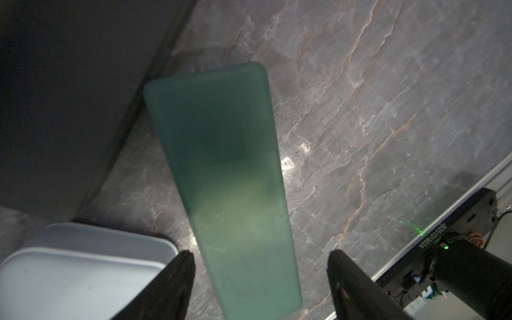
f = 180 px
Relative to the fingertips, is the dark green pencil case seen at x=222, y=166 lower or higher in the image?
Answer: higher
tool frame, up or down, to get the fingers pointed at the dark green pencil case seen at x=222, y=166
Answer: up
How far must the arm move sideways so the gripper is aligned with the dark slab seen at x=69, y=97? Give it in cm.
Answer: left by 9.6 centimetres
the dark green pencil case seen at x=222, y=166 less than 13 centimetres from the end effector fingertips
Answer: yes
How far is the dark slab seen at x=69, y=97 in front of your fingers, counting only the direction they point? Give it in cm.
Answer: 3.2 centimetres
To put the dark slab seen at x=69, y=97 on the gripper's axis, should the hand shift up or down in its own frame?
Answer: up
